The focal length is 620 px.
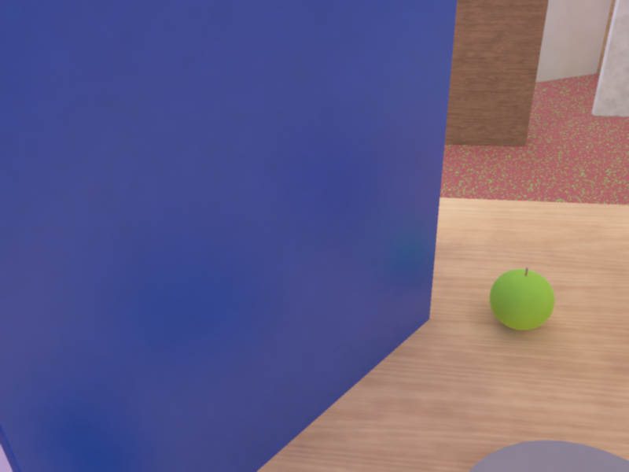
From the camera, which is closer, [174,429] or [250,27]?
[250,27]

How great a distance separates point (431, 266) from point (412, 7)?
27.5 centimetres

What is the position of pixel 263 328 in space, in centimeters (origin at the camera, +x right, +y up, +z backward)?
(-3.8, -6.9, -46.3)

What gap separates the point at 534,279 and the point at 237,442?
34.8 cm

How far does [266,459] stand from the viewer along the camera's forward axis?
0.53 meters

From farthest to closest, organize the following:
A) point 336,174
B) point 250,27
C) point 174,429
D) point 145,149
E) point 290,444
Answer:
1. point 290,444
2. point 336,174
3. point 174,429
4. point 250,27
5. point 145,149

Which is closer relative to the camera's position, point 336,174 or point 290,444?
point 336,174

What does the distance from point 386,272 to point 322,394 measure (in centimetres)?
12.6

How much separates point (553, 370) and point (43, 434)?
0.47 meters

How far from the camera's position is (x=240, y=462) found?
502mm

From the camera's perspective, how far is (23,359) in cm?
31.9

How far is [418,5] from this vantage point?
1.548 feet

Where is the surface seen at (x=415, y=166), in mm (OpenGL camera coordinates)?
(90, 62, -551)

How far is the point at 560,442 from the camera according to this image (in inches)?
20.29

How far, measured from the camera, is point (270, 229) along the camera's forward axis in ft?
1.42

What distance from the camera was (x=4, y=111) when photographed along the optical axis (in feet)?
0.89

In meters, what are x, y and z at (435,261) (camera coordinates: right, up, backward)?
(0.153, -0.032, -0.783)

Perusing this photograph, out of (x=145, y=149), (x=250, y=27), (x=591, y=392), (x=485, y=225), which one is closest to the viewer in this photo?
(x=145, y=149)

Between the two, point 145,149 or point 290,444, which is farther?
point 290,444

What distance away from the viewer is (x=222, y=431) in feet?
1.54

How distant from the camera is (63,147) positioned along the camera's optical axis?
29.6 centimetres

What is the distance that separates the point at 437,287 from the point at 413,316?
9.6 centimetres

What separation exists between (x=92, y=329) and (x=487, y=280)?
1.705ft
